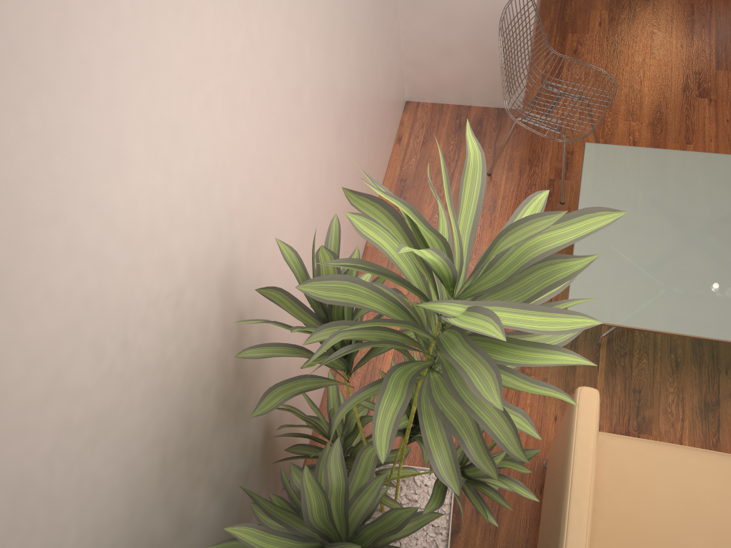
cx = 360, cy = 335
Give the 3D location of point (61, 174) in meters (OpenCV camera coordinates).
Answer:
(-0.53, -0.29, 1.12)

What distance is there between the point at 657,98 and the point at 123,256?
3474 mm

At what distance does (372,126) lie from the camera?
3.23 meters

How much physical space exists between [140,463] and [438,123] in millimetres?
2959

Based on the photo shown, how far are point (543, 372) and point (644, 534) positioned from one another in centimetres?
94

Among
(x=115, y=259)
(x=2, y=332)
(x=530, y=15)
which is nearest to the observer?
(x=2, y=332)

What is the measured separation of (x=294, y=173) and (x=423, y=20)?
1726mm

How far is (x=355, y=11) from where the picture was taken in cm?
265

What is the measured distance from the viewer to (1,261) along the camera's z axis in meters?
1.02

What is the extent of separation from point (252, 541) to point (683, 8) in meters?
4.32

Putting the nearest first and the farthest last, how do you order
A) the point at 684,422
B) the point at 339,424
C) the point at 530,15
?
1. the point at 339,424
2. the point at 684,422
3. the point at 530,15

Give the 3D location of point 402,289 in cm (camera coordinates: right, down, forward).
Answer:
(22, -24, 330)

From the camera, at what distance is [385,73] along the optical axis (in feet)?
10.9

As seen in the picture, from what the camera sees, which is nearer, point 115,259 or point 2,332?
point 2,332

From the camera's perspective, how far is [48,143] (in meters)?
1.08

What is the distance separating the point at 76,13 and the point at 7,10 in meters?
0.16

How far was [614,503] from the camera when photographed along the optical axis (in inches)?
90.2

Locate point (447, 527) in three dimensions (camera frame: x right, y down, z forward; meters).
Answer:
(0.34, 0.75, 2.44)

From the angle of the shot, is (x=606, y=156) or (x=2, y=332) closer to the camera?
(x=2, y=332)

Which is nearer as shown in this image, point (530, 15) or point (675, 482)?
point (675, 482)

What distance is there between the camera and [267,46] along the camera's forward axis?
187 cm

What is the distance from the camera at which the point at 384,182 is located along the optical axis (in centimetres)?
366

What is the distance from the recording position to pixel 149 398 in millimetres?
1525
